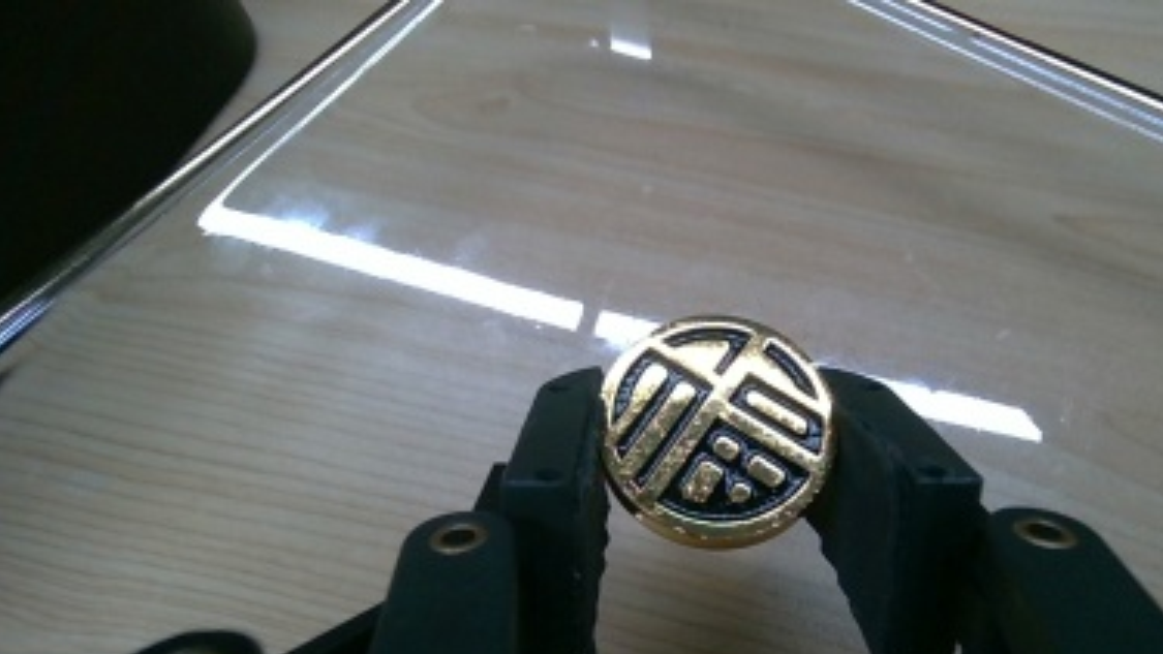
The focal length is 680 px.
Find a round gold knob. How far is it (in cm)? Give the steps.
Pixel: (717, 444)
Edges: (717, 317), (717, 547)
Span in the image = 547 - 317 = 230 px
Physical span ≈ 3.1 cm
Depth = focal length * physical span / span in the image = 680 * 3.1 / 230 = 9.2 cm
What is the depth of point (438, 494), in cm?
14.3
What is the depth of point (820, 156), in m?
0.187
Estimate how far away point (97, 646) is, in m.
0.130
